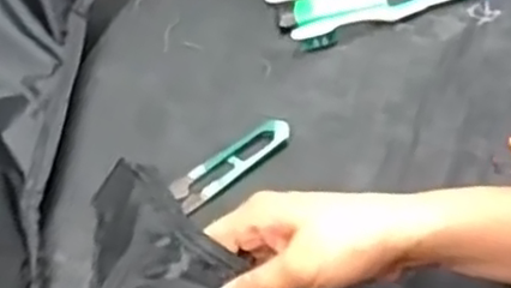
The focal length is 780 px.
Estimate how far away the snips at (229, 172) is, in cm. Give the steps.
Opposite edges: (177, 200), (288, 125)
Physical span: about 8.6 cm
Span in pixels = sqrt((288 - 177)^2 + (200 - 125)^2) = 134 px
Distance = focal length * physical span / span in pixels = 780 * 8.6 / 134 = 50.1 cm
